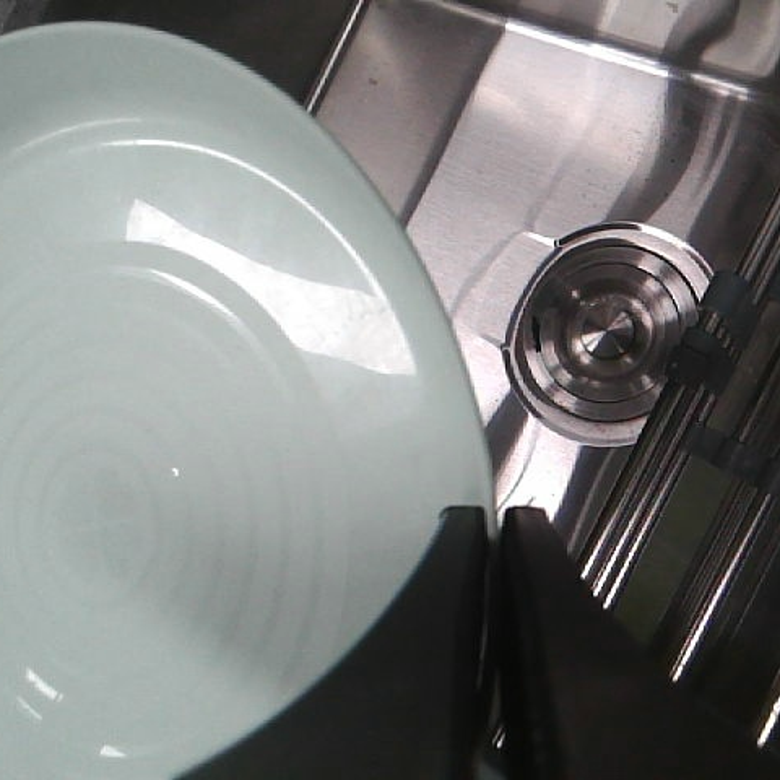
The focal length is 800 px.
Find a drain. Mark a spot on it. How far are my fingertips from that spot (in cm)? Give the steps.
Where the fingertips would meet: at (498, 565), depth ≈ 12.0 cm
Drain: at (611, 301), depth ≈ 50.1 cm
Ahead = object depth - fingertip depth = 50.1 - 12.0 = 38.1 cm
Right of the fingertips ≈ 7.1 cm
Down from the fingertips ≈ -7.1 cm
Total distance = √(ahead² + right² + down²) = √(38.1² + 7.1² + (-7.1)²) = 39.4 cm
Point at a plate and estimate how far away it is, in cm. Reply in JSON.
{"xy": [231, 434], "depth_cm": 15.3}
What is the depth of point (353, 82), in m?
0.596
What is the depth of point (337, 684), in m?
0.071
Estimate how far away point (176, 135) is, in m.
0.149
